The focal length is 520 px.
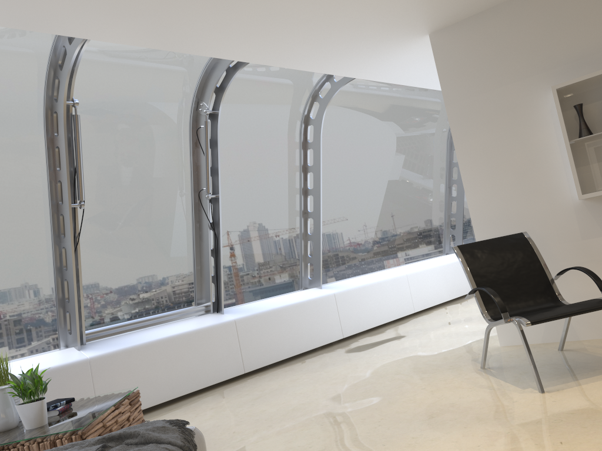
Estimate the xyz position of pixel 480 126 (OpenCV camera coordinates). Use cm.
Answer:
(158, -87, 460)

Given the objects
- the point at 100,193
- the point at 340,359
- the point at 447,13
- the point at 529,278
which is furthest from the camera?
the point at 340,359

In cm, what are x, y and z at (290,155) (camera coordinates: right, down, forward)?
(-14, -88, 657)

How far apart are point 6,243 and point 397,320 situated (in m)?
5.14

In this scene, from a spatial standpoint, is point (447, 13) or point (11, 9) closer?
point (11, 9)

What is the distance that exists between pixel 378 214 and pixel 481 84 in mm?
3503

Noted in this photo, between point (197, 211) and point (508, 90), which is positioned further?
point (197, 211)

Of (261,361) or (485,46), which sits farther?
(261,361)

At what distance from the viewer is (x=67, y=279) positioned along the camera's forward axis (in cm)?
465

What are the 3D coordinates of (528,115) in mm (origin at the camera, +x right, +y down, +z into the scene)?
(1910, -919, 4372)

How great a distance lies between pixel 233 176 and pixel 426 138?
3.93 m

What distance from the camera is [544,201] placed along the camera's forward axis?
4.34 metres

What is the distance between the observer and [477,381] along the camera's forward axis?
3.66 m

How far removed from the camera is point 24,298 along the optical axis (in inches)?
181

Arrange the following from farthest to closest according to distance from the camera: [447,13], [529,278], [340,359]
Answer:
[340,359], [447,13], [529,278]

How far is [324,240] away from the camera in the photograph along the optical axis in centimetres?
713

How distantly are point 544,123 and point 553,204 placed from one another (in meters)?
0.67

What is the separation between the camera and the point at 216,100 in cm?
539

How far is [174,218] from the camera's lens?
18.1ft

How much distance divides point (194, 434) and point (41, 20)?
2.72m

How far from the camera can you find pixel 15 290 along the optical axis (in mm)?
4533

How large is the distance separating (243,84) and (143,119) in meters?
1.18

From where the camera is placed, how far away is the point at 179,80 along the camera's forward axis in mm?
5197
